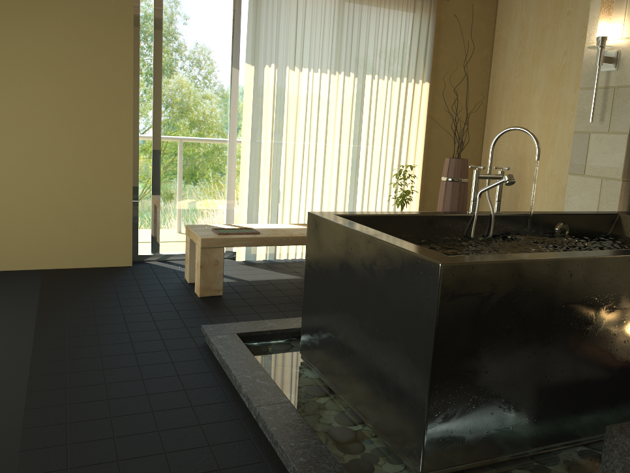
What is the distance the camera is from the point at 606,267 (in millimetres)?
2052

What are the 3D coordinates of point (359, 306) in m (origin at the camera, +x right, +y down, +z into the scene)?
(0.17, 0.28, 2.26)

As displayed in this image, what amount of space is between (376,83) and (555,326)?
11.4ft

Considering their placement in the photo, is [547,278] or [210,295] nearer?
[547,278]

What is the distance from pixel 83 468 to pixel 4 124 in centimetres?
297

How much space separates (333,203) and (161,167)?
4.90ft

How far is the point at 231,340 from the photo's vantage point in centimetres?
287

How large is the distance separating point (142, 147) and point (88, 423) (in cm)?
282

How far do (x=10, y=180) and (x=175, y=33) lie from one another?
1.65 metres

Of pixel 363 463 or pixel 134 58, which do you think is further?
pixel 134 58

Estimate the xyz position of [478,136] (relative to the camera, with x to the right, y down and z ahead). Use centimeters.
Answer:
(159, -97, 561)

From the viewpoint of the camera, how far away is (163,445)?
2.06 metres

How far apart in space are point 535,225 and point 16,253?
3.53m

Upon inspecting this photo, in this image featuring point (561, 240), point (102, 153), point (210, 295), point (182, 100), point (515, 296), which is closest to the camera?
point (515, 296)

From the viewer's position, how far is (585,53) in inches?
162

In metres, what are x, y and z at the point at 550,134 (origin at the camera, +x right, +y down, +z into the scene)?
(1.98, -0.86, 4.87)

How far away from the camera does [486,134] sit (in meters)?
5.61

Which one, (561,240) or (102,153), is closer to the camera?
(561,240)

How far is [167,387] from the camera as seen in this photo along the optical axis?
2506mm

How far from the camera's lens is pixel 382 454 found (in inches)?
81.0

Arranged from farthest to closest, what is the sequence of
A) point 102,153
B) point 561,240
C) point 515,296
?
point 102,153
point 561,240
point 515,296

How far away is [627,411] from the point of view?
2.25 metres

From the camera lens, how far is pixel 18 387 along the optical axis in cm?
242
